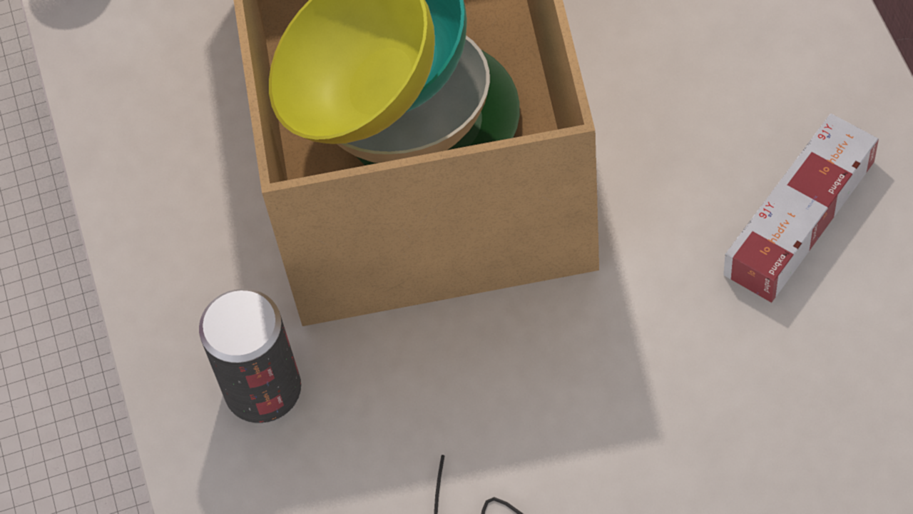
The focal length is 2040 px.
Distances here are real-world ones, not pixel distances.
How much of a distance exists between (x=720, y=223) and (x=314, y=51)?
0.382 m

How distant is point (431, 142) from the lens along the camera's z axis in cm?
176.4

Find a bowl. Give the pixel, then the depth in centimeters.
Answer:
[350,67], 171.6 centimeters

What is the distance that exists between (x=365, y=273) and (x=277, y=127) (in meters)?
0.203

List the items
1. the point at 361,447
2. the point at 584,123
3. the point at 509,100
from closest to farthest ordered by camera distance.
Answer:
the point at 584,123, the point at 361,447, the point at 509,100

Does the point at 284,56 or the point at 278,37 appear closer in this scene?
the point at 284,56

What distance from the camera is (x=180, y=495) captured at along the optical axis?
167.8 centimetres

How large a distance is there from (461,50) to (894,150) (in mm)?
399

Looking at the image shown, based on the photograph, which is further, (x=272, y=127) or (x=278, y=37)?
(x=278, y=37)

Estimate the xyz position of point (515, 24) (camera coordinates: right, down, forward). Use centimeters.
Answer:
(5.4, -21.5, 188.4)

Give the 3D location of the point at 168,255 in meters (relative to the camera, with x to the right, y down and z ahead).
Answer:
(-0.254, -0.001, 1.793)

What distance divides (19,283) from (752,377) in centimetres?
133.0

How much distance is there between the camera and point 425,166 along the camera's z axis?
156.5cm

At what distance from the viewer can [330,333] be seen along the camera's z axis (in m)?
1.742

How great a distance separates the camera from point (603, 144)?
1816mm

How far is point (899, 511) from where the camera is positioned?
1.624 m

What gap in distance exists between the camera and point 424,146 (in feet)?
5.562

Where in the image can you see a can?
(250, 355)

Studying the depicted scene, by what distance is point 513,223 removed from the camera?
166.0cm
